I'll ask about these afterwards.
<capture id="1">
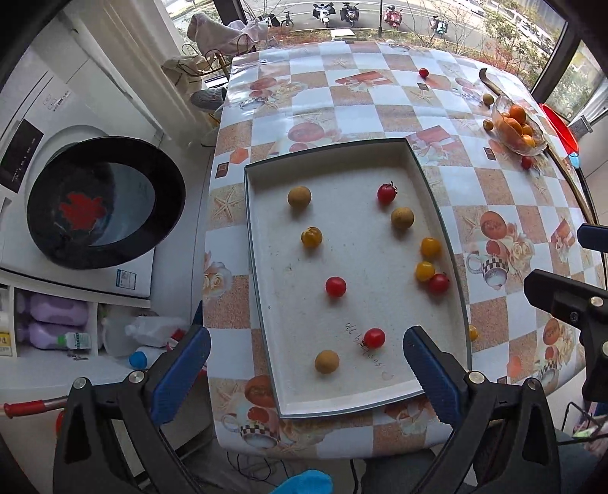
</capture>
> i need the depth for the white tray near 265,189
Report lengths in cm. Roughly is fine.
29cm
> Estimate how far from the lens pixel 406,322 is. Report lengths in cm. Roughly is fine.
24cm
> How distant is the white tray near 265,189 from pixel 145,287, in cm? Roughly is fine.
86cm
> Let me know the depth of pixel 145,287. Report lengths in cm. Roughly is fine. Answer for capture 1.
83cm
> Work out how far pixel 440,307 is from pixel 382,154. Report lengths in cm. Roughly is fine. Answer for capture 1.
21cm
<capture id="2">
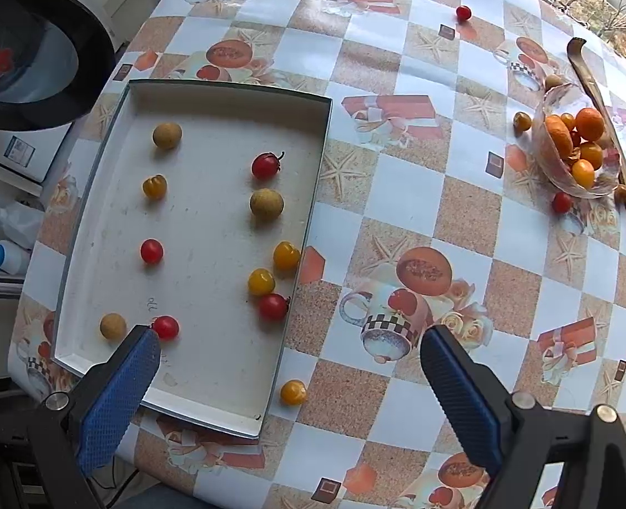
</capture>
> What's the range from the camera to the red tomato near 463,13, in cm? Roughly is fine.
32cm
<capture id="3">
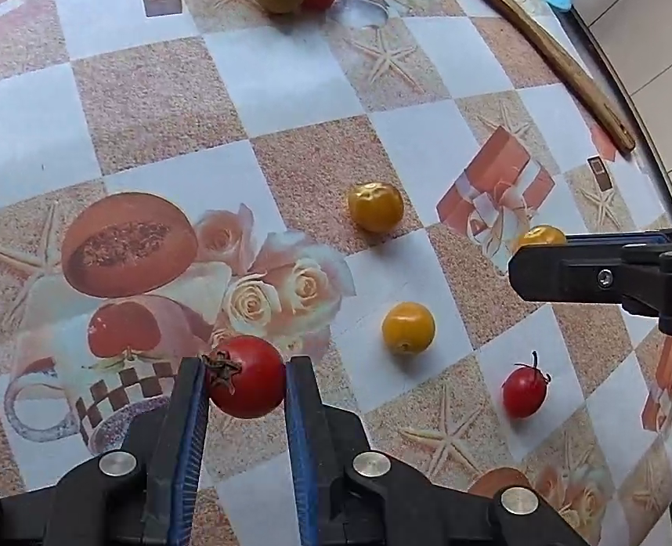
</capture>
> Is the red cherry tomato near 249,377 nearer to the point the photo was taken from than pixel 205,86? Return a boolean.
true
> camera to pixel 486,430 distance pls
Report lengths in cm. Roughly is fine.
22cm
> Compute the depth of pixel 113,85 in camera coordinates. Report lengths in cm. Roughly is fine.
19cm
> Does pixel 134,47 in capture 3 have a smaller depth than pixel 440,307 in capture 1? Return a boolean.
true
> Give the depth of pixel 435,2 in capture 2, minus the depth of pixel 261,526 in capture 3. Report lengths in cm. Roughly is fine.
17cm
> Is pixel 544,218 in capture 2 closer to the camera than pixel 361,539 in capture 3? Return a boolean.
false
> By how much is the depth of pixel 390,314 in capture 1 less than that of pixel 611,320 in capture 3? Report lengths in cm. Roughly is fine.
4cm
